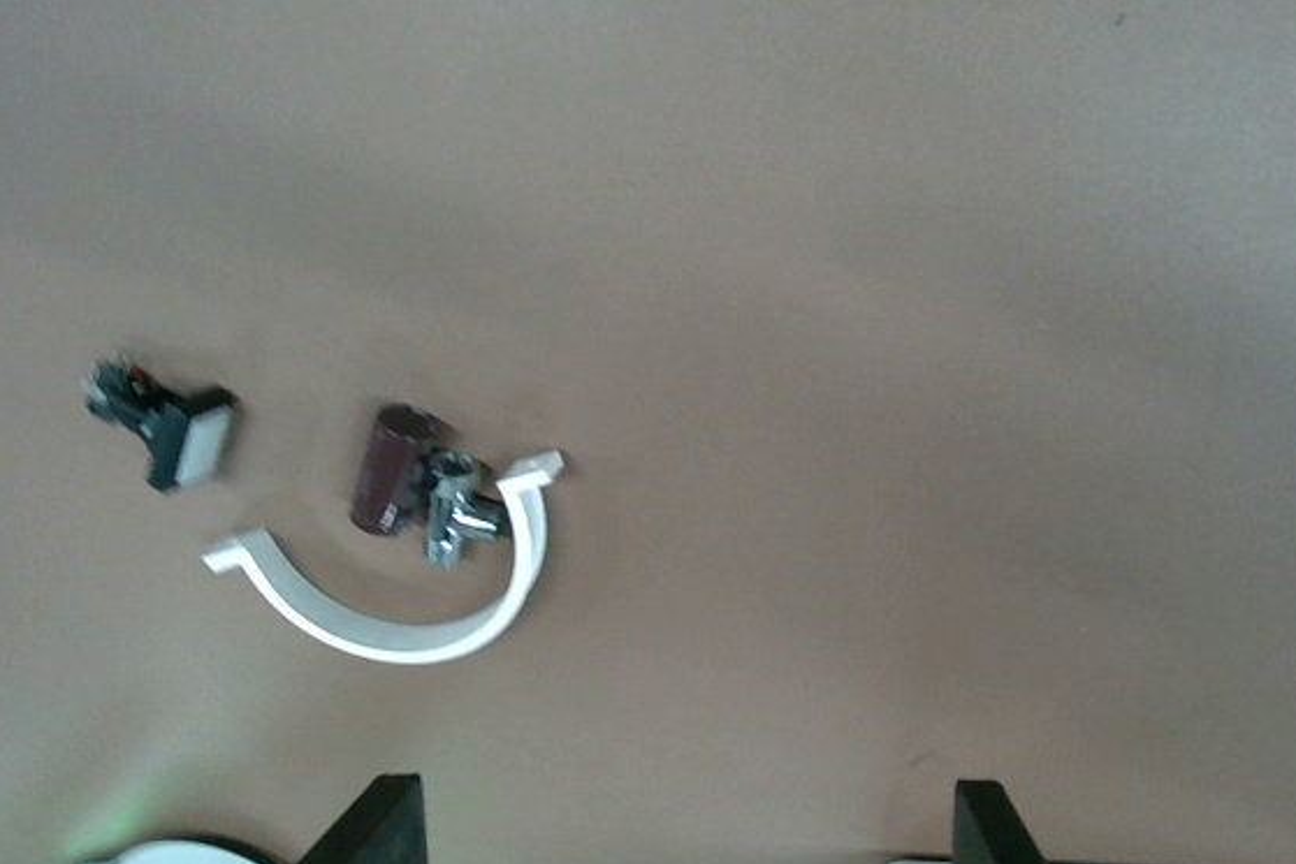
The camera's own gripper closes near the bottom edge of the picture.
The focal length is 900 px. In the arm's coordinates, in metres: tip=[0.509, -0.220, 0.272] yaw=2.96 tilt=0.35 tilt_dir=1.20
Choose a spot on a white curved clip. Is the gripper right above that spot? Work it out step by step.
White curved clip: pixel (399, 642)
Where the gripper would land: (761, 368)
Offset right in the picture ≈ -0.201 m
Offset up in the picture ≈ -0.153 m
Picture right, in the arm's axes = (cos(yaw), sin(yaw)) = (cos(2.96), sin(2.96)) = (-0.984, 0.181)
Picture up, in the arm's axes = (-sin(yaw), cos(yaw)) = (-0.181, -0.984)
Move = offset right · picture right + offset up · picture up = -0.201 · (-0.984, 0.181) + (-0.153) · (-0.181, -0.984) = (0.225, 0.114) m
New position = tip + move = (0.509, -0.220) + (0.225, 0.114) = (0.734, -0.106) m
Length of the move = √(0.225² + 0.114²) = 0.252 m
Lined up (within 0.02 m)? 0.252 ≥ 0.02, so no
